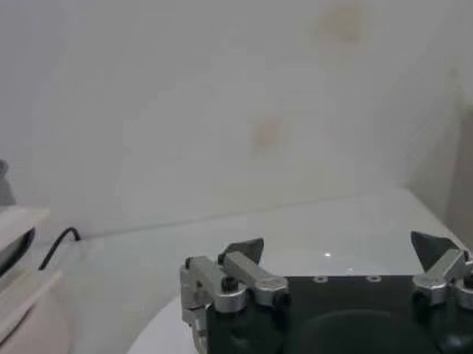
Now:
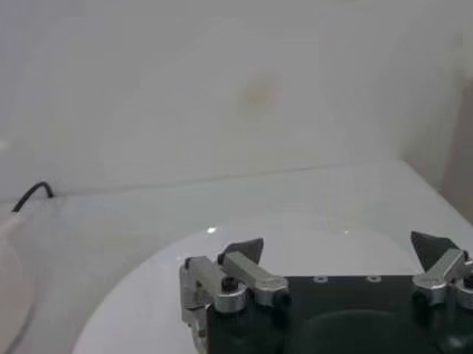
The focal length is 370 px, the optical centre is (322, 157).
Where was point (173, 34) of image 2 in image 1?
[186, 86]
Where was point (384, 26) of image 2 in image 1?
[381, 65]
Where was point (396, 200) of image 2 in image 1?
[401, 231]
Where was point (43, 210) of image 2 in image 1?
[71, 254]
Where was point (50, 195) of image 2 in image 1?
[77, 239]
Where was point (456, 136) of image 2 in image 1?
[458, 163]
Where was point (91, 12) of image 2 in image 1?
[111, 72]
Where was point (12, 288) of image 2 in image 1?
[52, 337]
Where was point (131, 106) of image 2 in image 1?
[149, 153]
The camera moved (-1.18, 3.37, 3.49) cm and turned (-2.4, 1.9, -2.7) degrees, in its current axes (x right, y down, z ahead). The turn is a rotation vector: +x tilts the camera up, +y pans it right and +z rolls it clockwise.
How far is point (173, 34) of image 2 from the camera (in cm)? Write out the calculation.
In image 1: (186, 86)
Lens distortion: small
With the camera's turn undone = (186, 86) rotated by (2.4, -1.9, 2.7) degrees = (175, 62)
Disparity in y = 62 − 34 = 28 px
Pixels from centre = 62 − 157 = -95 px
Depth = (focal length × move down − pixels from centre × move ahead) ÷ disparity = (370 × 3.37 − (-95) × 3.49) ÷ 28 = (1246.9 − (-331.55)) ÷ 28 = 1578.45 ÷ 28 = 56.4 cm
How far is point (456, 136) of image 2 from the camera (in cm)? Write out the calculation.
In image 1: (458, 163)
Lens distortion: small
With the camera's turn undone = (458, 163) rotated by (2.4, -1.9, 2.7) degrees = (444, 154)
Disparity in y = 154 − 136 = 18 px
Pixels from centre = 154 − 157 = -3 px
Depth = (focal length × move down − pixels from centre × move ahead) ÷ disparity = (370 × 3.37 − (-3) × 3.49) ÷ 18 = (1246.9 − (-10.47)) ÷ 18 = 1257.37 ÷ 18 = 69.9 cm
